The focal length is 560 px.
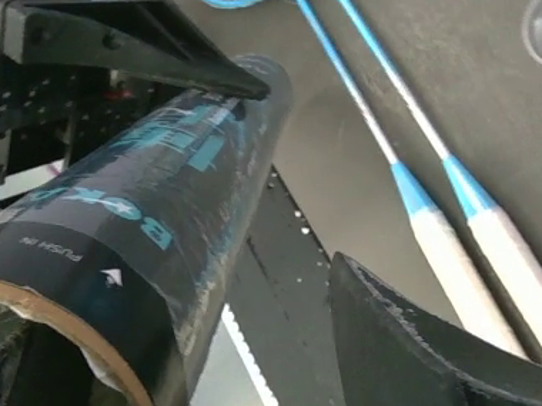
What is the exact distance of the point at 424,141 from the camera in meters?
0.434

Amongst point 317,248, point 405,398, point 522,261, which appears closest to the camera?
point 405,398

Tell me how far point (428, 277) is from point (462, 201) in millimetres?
67

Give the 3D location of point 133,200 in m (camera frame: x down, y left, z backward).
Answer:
(-0.001, 0.035, -0.140)

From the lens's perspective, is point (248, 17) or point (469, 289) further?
point (248, 17)

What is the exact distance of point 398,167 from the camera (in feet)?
1.428

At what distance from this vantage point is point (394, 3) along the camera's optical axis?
1.496 ft

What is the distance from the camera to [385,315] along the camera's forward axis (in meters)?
0.105

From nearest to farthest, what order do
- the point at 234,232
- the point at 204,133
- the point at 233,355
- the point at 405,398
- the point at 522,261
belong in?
the point at 405,398, the point at 234,232, the point at 204,133, the point at 522,261, the point at 233,355

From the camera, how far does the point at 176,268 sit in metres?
0.131

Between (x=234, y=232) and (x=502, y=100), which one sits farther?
(x=502, y=100)

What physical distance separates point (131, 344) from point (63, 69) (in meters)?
0.192

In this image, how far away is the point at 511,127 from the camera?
0.402 meters

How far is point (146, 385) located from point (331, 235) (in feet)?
1.264

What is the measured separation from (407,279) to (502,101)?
14.8 centimetres

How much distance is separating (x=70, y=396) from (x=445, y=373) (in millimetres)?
74

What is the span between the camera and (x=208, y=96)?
262mm

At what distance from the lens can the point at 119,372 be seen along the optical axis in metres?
0.099

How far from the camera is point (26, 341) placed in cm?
8.9

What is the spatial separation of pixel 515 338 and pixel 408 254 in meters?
0.095

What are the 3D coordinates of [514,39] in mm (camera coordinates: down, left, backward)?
(-116, -171, -402)

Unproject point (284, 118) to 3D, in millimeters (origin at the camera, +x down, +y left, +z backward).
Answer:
(-48, -7, -322)

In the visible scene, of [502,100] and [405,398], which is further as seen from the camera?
[502,100]
